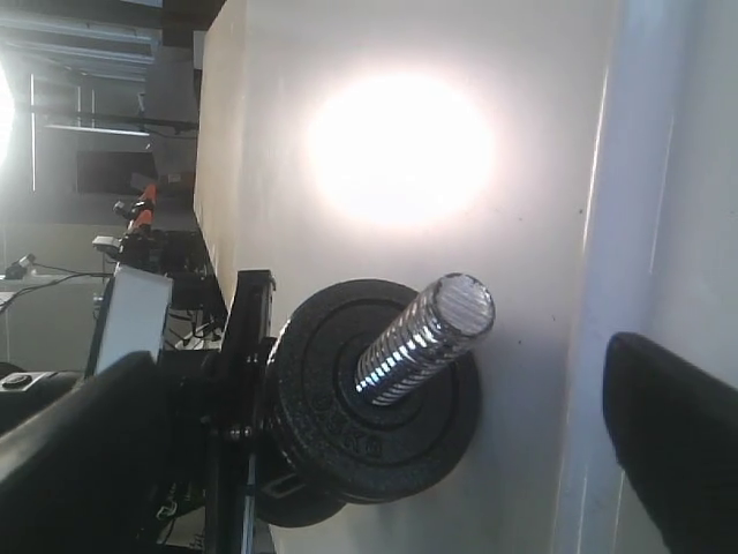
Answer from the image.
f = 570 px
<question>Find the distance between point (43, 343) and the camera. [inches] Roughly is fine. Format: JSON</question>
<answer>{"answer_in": 97}</answer>
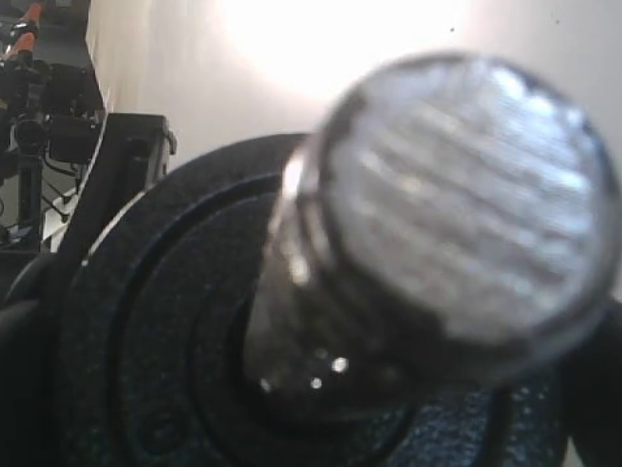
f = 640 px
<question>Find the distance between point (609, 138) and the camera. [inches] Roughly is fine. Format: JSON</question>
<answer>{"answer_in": 6}</answer>
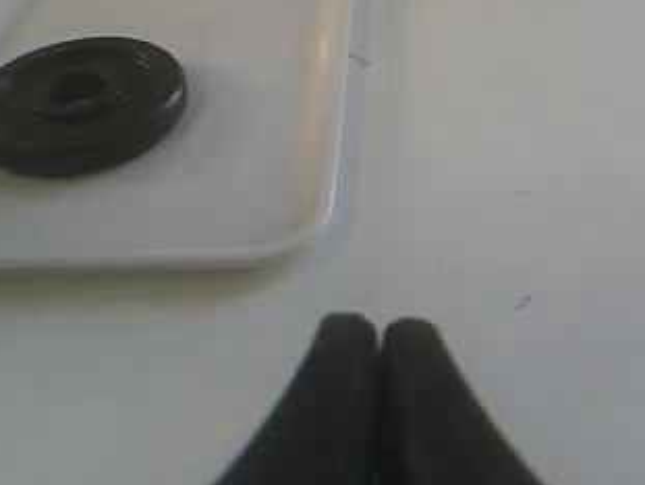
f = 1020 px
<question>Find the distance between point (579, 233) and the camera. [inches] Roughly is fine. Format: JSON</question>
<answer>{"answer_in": 14}</answer>
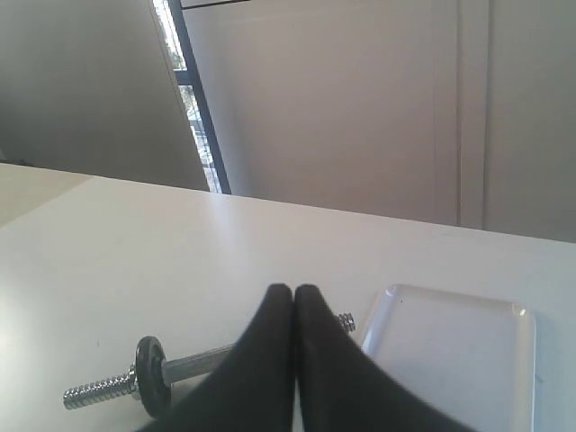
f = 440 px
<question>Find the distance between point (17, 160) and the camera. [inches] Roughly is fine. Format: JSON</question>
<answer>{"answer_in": 82}</answer>
